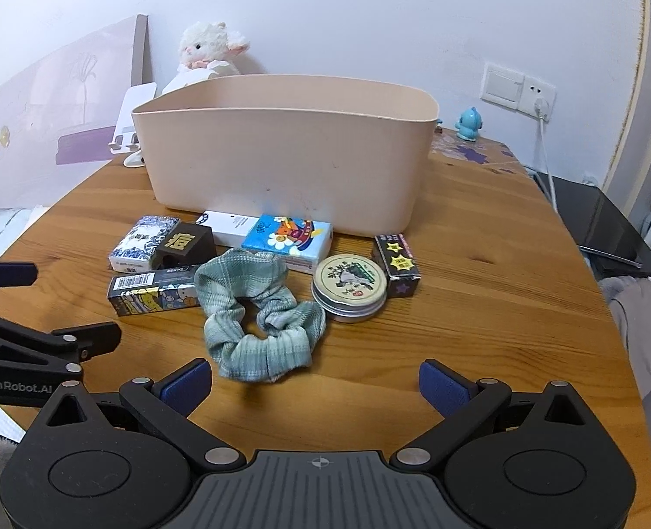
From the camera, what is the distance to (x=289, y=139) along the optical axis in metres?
0.23

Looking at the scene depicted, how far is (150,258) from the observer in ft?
0.79

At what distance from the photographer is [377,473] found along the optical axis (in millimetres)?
51

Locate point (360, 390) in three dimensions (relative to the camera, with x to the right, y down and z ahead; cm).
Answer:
(2.1, 7.5, 18.5)

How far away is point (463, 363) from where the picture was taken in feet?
0.66

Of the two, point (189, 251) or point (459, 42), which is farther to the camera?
point (459, 42)

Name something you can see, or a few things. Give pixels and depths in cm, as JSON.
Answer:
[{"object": "plush lamb", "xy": [211, 42], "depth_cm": 51.1}, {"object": "blue-white tissue pack", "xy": [141, 242], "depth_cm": 25.2}, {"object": "beige plastic bin", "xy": [283, 151], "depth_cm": 24.1}, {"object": "round tin", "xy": [350, 286], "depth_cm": 22.4}, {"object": "small starred box", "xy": [398, 264], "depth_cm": 24.0}, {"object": "barcode", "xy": [134, 281], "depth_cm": 21.4}]

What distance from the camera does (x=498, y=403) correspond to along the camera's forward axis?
0.07 m

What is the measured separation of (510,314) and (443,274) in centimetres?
6.9

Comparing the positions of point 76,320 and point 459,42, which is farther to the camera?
point 459,42

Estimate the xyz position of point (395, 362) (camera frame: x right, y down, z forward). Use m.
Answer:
(0.046, 0.063, 0.201)

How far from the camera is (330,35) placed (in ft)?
1.83

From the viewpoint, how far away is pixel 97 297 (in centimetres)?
23.1

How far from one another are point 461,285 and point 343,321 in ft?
0.37

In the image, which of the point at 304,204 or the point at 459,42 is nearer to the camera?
the point at 304,204

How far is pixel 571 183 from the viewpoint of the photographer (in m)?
0.58

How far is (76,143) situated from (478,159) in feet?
3.33

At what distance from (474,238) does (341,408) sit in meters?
0.23
